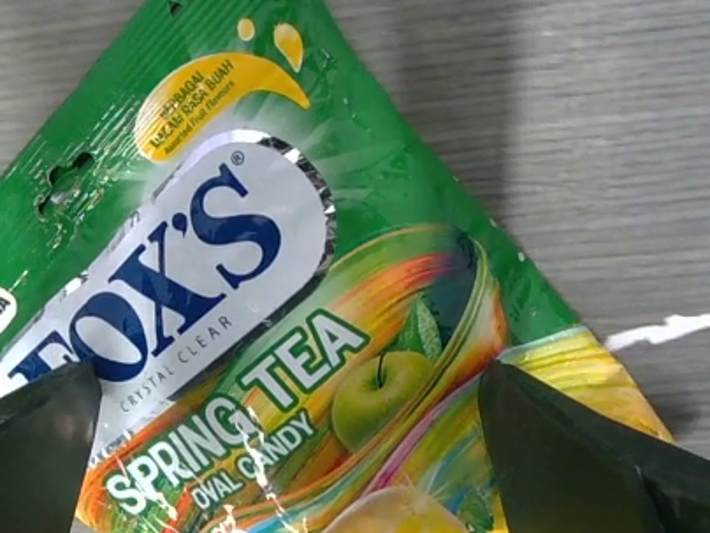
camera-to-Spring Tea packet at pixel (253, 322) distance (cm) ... 13.1
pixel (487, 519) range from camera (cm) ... 14.2
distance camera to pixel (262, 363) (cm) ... 13.3
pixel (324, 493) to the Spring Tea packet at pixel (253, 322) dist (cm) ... 3.8
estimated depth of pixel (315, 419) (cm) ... 13.5
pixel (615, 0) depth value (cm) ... 13.4
